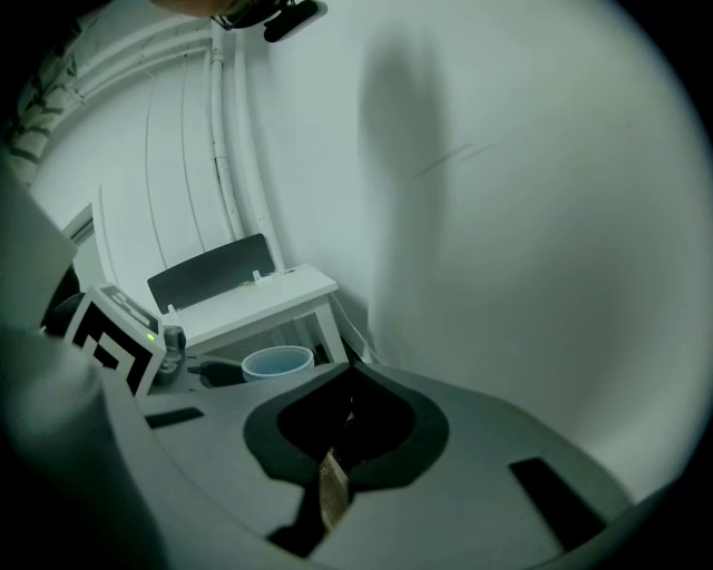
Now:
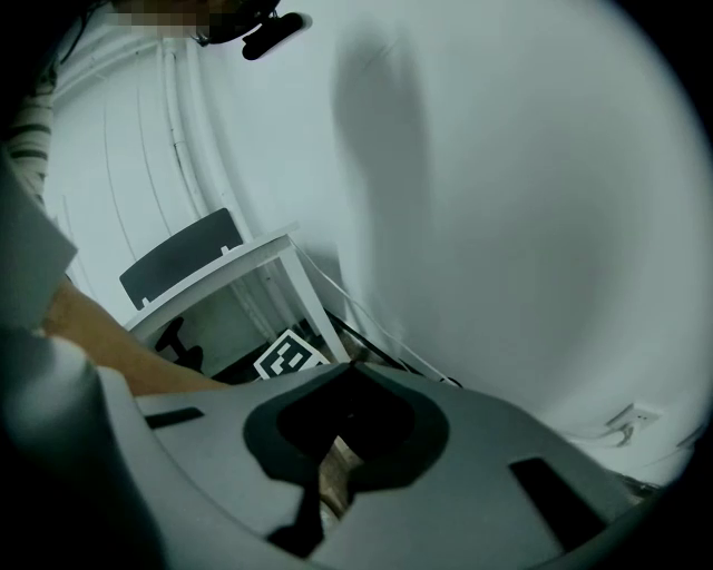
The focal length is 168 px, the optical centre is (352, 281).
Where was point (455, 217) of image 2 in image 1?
[491, 337]
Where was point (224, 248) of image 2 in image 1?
[256, 273]
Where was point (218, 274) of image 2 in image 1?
[256, 323]
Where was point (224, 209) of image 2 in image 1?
[260, 235]
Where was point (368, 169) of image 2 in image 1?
[418, 260]
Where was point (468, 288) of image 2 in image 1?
[486, 387]
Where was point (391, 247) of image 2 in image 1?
[425, 330]
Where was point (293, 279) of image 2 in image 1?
[325, 332]
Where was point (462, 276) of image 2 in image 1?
[484, 377]
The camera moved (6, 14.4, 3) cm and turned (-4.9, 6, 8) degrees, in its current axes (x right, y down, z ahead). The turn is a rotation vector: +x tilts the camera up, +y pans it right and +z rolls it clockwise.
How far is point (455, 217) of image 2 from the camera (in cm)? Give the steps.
In image 1: (491, 337)
Lens distortion: too large to triangulate
Depth by eye ~ 23.2 cm
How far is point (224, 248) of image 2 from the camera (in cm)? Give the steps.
In image 1: (256, 273)
Lens distortion: too large to triangulate
Depth by eye ~ 79.3 cm
